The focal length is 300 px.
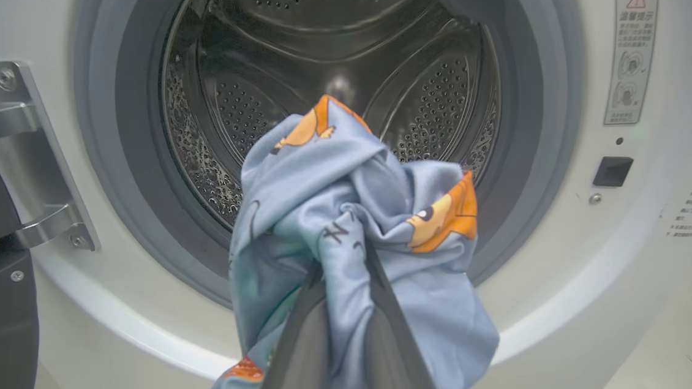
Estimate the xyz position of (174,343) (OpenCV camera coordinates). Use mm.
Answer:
(-165, 144, 279)

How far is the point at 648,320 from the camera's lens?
25.7 cm

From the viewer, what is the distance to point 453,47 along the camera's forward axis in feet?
1.641

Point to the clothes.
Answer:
[352,217]

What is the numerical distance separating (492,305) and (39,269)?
1.281ft

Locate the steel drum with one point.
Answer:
(340, 64)

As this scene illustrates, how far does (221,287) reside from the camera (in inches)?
10.20

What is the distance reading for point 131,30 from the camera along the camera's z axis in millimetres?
178

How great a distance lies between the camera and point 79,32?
0.172m

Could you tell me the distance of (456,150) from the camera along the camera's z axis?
1.741 ft

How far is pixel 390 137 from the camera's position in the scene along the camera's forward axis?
572 millimetres

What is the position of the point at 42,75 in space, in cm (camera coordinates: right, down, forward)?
(-19.3, -7.7, 18.2)

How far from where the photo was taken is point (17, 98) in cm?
18.5

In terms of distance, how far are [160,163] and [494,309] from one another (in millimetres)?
319

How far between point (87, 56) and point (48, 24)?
0.086ft

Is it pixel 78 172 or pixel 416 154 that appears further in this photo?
pixel 416 154

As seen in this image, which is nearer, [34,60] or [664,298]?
[34,60]

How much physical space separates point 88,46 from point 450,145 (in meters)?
0.513

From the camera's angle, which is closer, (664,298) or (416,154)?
(664,298)
